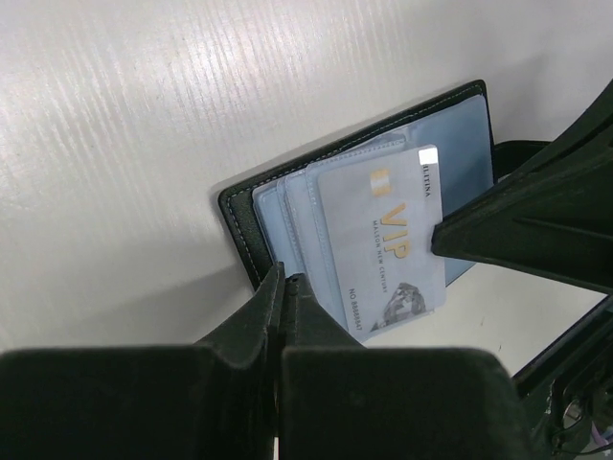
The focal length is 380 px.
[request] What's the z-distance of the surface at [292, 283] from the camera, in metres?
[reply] 0.128 metres
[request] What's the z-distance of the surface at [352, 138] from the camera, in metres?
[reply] 0.166 metres
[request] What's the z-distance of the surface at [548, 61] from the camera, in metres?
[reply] 0.235 metres
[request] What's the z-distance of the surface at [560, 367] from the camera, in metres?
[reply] 0.328 metres
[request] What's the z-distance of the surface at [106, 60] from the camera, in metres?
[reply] 0.123 metres
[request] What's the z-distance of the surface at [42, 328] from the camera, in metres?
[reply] 0.128 metres
